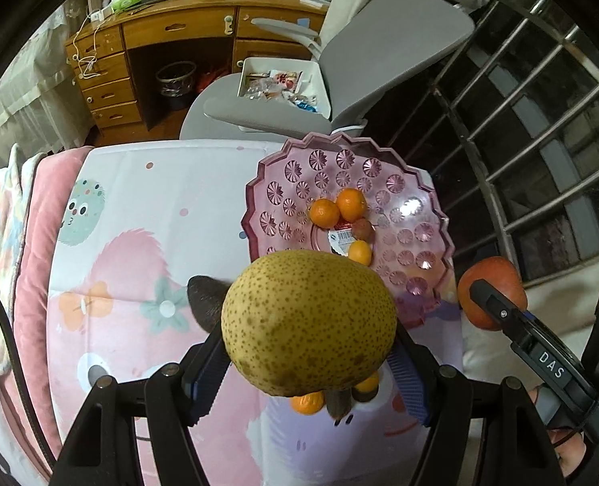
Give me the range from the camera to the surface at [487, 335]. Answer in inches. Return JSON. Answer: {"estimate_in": 11.3}
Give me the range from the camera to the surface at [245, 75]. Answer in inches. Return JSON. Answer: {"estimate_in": 25.1}
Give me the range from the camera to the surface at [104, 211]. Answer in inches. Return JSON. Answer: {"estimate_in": 11.2}
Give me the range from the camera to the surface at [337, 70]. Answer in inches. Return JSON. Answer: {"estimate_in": 21.9}
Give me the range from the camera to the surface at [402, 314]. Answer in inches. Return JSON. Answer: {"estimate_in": 10.2}
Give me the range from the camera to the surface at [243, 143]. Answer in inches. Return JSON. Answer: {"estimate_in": 14.7}
